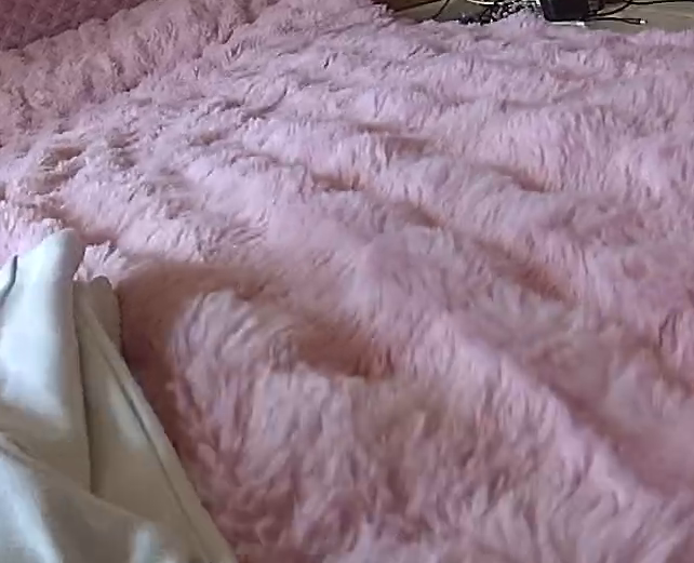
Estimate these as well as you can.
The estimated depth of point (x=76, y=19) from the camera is 175 cm.
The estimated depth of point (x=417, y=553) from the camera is 15 cm.
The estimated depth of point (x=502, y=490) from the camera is 16 cm.
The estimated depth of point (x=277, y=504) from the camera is 18 cm.
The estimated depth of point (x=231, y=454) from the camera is 20 cm.
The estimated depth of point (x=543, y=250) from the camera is 26 cm.
